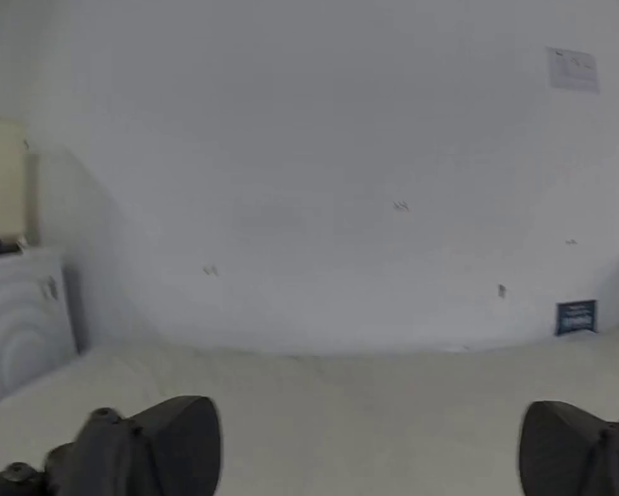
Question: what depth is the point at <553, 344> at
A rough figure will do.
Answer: approx. 95 cm

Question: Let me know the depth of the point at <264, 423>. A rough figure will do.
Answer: approx. 71 cm

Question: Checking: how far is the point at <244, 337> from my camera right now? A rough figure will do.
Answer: approx. 122 cm

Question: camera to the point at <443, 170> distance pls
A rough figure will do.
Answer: approx. 107 cm

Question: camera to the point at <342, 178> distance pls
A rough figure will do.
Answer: approx. 112 cm

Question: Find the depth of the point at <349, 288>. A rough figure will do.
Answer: approx. 114 cm

